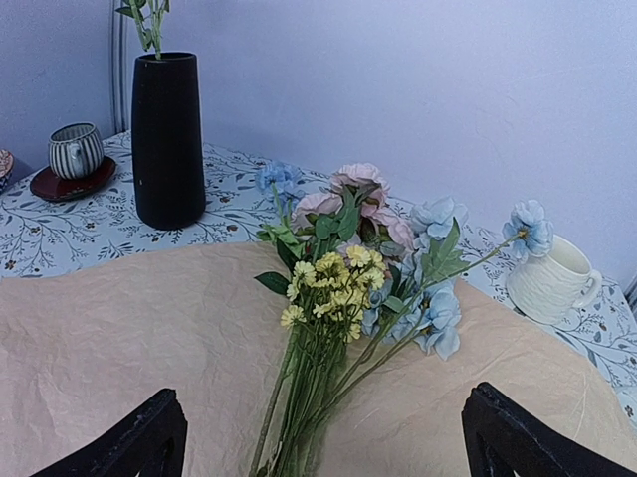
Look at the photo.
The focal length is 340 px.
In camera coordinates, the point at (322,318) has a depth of 27.7 cm.
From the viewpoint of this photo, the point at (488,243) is 50.4 cm away.
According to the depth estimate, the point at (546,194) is 47.1 cm from the camera.
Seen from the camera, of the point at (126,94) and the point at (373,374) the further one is the point at (126,94).
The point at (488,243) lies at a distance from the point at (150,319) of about 48.9 cm.
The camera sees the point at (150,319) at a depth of 28.8 cm.
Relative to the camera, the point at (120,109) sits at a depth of 68.0 cm.
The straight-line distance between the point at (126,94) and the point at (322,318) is 72.2 cm.
